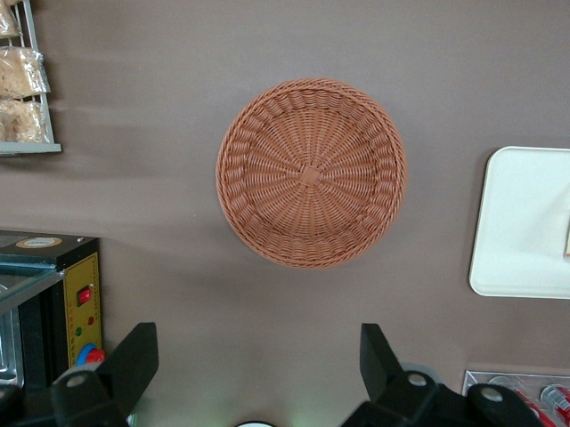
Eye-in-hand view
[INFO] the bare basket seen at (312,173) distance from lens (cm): 57.4
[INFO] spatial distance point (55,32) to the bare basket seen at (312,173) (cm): 46.4
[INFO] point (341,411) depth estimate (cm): 67.8
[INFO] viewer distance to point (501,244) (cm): 60.6
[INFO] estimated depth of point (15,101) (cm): 53.0
